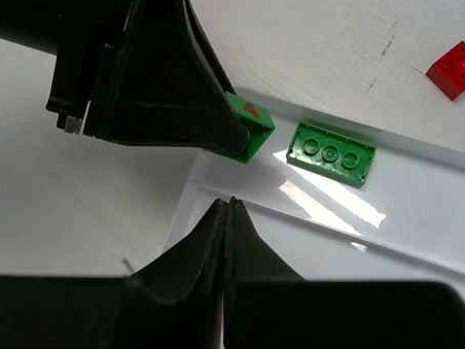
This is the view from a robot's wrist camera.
If a cover slid in from the right edge of the image, would the small red studded plastic brick located at (x=459, y=68) be hidden after or before the green lego located at (x=320, y=150)?
before
Reading the picture as a north-up map, is the green lego located at (x=320, y=150) further north than the small red studded plastic brick located at (x=459, y=68)?
no
On a slide of this picture viewed from its printed side, which way from the small red studded plastic brick located at (x=459, y=68) is the green lego located at (x=320, y=150), left or right?
left
